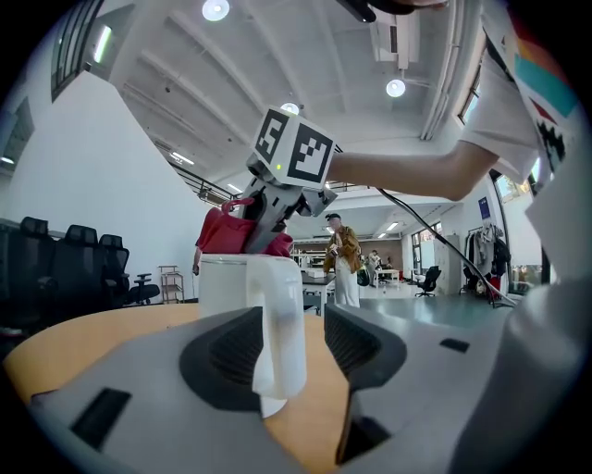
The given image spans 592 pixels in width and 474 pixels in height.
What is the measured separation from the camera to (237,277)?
5.36 inches

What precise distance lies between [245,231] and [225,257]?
39mm

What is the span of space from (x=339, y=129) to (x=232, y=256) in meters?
5.031

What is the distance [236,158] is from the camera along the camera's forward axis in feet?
15.286

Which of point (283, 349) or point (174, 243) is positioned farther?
point (174, 243)

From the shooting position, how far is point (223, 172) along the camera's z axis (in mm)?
5064

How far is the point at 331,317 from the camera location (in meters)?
0.073

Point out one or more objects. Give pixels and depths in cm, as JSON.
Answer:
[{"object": "handle", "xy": [279, 325], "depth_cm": 10.4}]

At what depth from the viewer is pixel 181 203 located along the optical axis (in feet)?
6.961

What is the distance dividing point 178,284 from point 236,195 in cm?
438.0

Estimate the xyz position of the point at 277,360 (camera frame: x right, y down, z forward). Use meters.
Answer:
(-0.016, 0.112, 0.102)

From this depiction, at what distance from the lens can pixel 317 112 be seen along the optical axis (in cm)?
329.9

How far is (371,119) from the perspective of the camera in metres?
3.086

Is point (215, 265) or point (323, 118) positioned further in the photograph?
point (323, 118)

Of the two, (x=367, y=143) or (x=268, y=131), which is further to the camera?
(x=367, y=143)

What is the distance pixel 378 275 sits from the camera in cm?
447.3

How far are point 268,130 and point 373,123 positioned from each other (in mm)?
5079

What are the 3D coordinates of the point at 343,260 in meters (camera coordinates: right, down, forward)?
(0.598, 0.286, 1.658)
